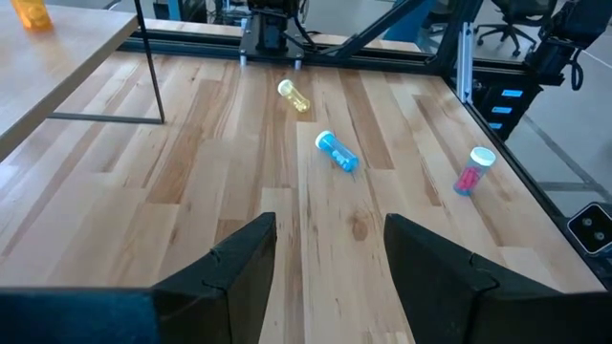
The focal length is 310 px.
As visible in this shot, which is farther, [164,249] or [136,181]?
[136,181]

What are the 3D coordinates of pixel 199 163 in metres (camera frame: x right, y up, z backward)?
(-0.137, 0.014, -0.391)

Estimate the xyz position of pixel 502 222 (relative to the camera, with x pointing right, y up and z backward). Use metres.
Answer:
(0.237, -0.058, -0.374)

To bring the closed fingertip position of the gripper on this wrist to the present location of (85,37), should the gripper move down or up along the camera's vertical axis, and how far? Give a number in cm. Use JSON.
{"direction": "up", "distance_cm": 14.7}

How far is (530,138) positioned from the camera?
7.257 ft

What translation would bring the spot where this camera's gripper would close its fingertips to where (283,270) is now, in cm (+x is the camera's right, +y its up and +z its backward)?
(-3.4, -7.4, -18.9)

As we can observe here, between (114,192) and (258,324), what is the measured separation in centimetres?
33.2

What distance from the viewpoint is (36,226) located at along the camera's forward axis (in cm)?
30.3

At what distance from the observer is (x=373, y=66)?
2.106ft

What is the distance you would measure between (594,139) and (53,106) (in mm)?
3128

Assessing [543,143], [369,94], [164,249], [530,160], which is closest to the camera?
[164,249]

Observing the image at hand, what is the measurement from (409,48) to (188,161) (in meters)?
0.601

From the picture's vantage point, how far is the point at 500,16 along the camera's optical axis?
3.374 metres

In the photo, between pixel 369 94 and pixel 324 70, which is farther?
pixel 324 70

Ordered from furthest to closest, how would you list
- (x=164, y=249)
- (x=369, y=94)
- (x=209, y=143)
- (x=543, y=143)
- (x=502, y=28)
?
(x=502, y=28) > (x=543, y=143) > (x=369, y=94) > (x=209, y=143) > (x=164, y=249)

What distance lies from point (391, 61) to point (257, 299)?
25.87 inches

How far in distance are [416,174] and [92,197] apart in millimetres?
394

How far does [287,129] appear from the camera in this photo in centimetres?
46.4

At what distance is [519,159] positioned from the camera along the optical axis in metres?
2.010

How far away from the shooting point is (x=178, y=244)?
12.08 inches

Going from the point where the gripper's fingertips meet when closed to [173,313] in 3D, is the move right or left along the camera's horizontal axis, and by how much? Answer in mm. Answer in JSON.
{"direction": "left", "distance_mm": 27}

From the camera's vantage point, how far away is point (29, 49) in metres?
0.260

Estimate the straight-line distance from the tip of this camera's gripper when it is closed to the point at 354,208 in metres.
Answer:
0.260

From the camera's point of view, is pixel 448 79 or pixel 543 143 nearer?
pixel 448 79

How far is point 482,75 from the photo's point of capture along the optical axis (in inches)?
26.26

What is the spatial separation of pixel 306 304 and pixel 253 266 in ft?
0.738

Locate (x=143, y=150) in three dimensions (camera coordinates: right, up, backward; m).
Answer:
(-0.212, 0.032, -0.399)
